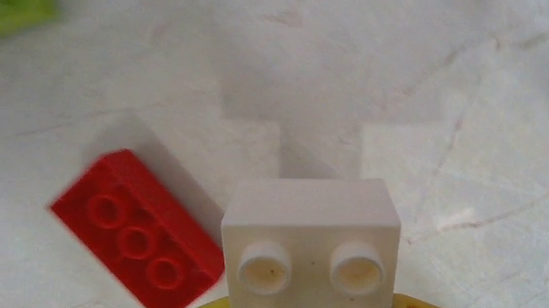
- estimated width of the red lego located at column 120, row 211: 3.6 centimetres
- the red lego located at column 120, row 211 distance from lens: 14.2 centimetres
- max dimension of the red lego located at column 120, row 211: 6.3 centimetres
